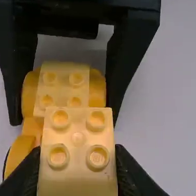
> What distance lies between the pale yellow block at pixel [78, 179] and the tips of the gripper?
16 millimeters.
